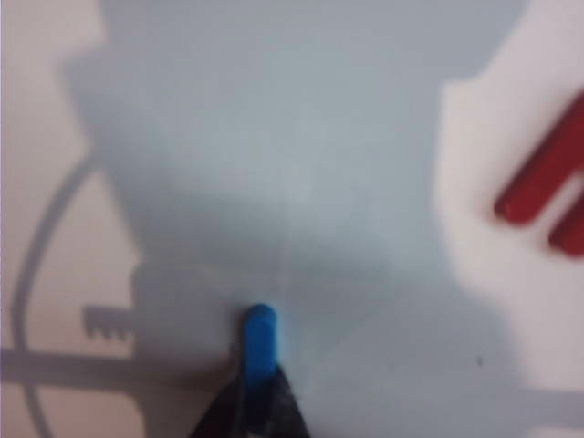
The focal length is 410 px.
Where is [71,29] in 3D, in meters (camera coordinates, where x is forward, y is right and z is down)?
(0.076, -0.041, -0.035)

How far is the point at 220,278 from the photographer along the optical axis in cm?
8.7

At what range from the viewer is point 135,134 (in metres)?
0.081

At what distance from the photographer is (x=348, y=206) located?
0.265 ft

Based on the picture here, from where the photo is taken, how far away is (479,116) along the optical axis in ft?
0.244

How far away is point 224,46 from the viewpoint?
75mm

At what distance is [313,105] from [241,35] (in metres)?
0.018

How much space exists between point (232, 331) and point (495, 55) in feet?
0.243

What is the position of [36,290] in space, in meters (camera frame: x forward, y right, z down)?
(0.092, -0.058, 0.016)

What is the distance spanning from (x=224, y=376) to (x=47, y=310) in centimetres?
4.2

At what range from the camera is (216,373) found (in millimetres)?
94

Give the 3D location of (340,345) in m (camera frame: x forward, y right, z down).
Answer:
(0.090, 0.009, 0.028)

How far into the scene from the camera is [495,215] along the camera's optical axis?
7.9 centimetres

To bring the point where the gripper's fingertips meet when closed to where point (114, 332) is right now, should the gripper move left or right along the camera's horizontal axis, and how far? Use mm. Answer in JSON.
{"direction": "left", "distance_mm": 32}

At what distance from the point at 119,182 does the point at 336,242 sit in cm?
4.5

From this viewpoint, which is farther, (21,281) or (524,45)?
(21,281)

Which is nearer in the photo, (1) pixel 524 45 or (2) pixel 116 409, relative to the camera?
(1) pixel 524 45

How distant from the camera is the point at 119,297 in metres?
0.091

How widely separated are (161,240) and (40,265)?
28 mm

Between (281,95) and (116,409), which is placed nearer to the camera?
(281,95)

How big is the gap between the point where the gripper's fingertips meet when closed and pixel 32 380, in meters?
0.055

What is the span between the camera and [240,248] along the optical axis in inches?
3.36

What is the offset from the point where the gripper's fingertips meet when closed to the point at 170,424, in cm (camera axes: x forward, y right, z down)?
(0.4, -2.1, 1.2)

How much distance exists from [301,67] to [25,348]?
8.9 cm
